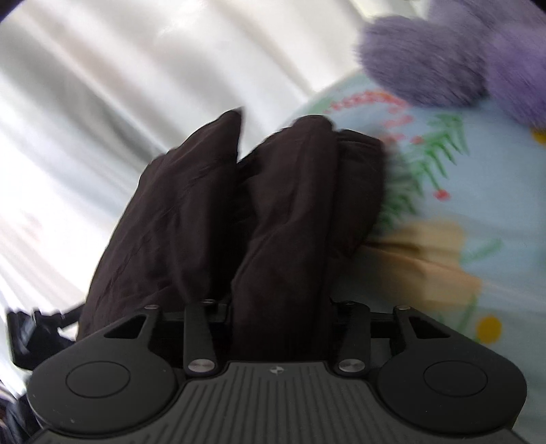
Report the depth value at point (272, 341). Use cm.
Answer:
8.9
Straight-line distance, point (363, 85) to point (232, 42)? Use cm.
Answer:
26.9
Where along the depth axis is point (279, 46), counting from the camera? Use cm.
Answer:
38.4
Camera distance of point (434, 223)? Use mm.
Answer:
132
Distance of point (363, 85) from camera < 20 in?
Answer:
Yes.
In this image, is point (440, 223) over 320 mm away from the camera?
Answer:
No.
